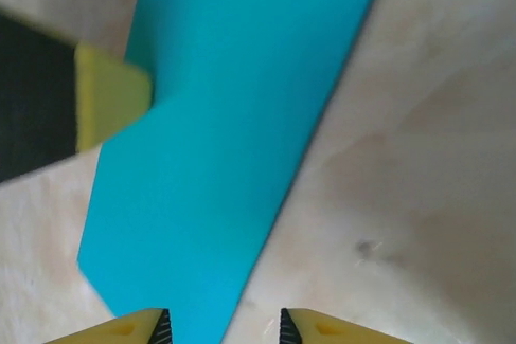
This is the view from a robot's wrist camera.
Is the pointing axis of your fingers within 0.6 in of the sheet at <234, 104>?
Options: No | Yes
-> No
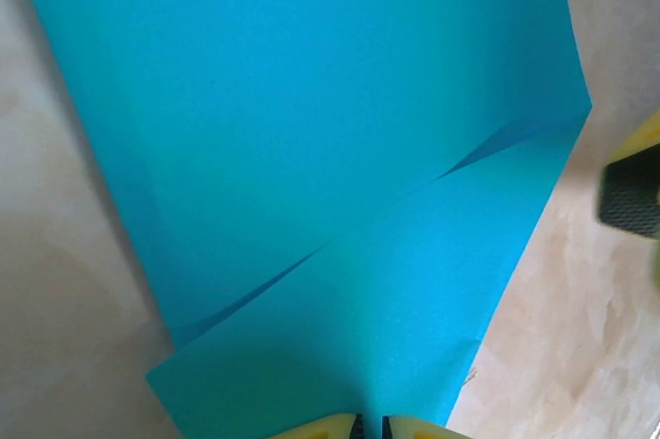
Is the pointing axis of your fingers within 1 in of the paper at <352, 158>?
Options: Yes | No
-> No
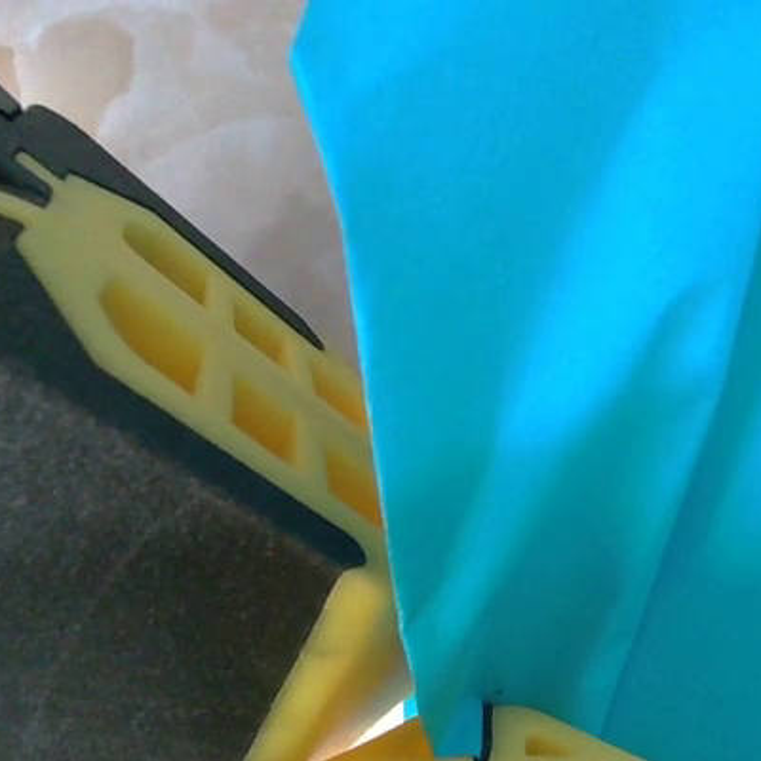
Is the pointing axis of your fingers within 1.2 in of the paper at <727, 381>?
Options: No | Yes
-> No
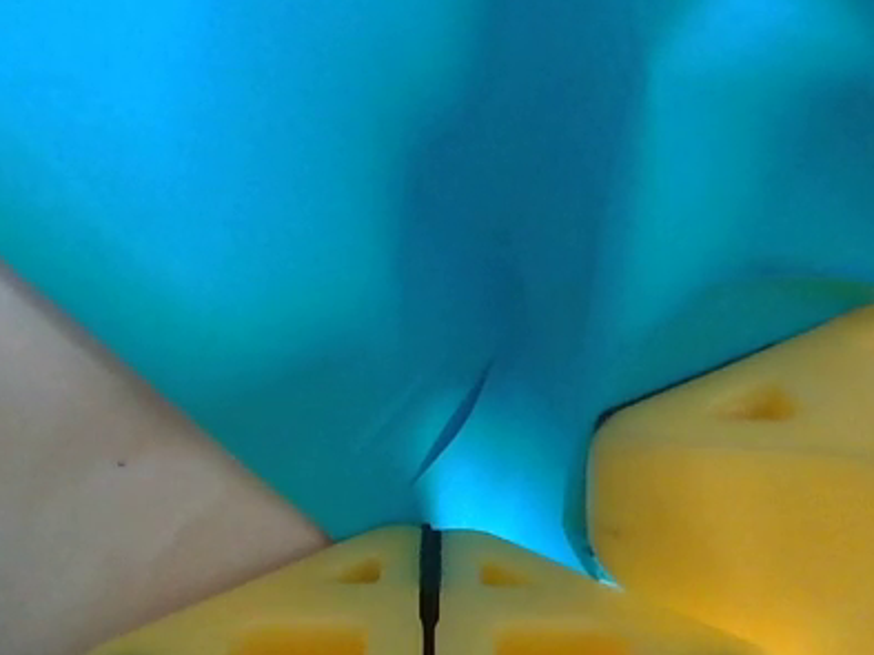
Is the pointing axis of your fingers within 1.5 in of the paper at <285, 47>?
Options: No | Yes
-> No
